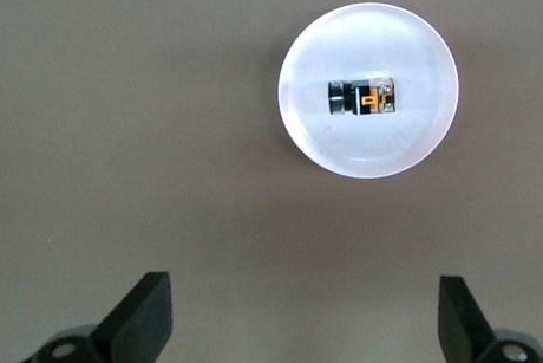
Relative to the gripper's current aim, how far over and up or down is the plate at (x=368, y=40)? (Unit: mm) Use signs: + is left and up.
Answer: -44, 105
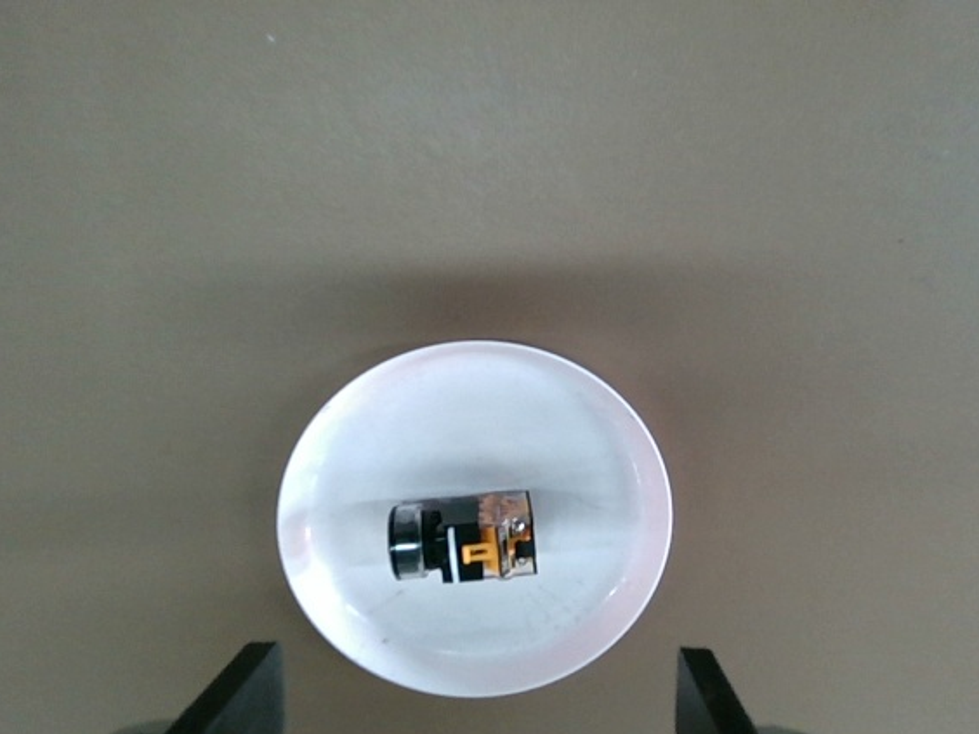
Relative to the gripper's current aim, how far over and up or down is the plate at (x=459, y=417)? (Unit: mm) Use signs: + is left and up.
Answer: 21, 43
